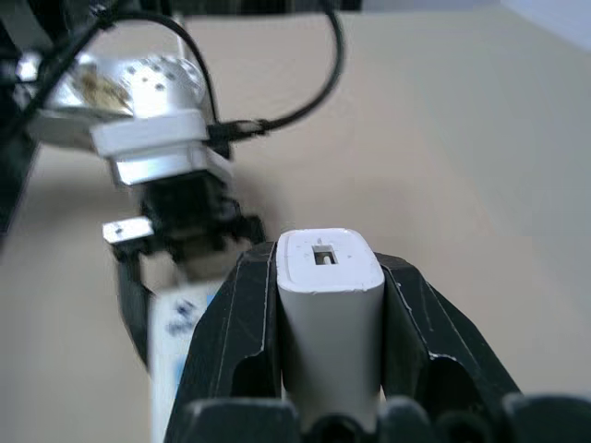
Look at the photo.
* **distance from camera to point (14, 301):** 24 centimetres.
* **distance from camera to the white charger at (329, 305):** 7 centimetres.
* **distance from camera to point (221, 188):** 22 centimetres.
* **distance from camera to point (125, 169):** 16 centimetres.
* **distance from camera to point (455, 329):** 6 centimetres.
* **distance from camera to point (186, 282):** 24 centimetres.
